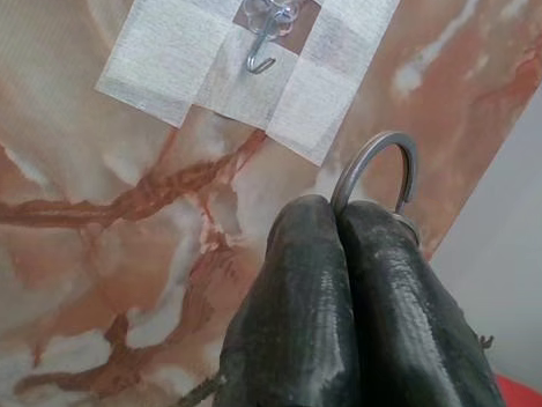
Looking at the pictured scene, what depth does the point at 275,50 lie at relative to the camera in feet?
0.639

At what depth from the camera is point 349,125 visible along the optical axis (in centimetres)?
23.0

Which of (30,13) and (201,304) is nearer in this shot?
(30,13)

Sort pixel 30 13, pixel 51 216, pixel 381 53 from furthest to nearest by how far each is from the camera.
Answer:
pixel 381 53, pixel 51 216, pixel 30 13

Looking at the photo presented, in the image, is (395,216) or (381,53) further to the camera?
(381,53)

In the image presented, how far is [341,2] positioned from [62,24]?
0.112 metres

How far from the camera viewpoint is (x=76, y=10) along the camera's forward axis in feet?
0.502

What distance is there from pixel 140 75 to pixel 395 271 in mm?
138

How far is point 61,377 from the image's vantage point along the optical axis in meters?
0.217

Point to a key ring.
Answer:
[377,164]

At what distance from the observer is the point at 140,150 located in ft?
0.610

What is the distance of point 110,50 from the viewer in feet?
0.535

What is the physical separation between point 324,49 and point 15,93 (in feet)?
0.407

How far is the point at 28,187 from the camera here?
17.2 centimetres

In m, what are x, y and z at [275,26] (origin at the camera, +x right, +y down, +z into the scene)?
(0.002, -0.074, 0.190)

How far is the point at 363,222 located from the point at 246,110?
0.133m

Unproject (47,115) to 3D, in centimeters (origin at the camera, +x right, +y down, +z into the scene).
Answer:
(-7.8, -3.1, 16.4)

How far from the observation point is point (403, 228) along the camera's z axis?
0.263ft
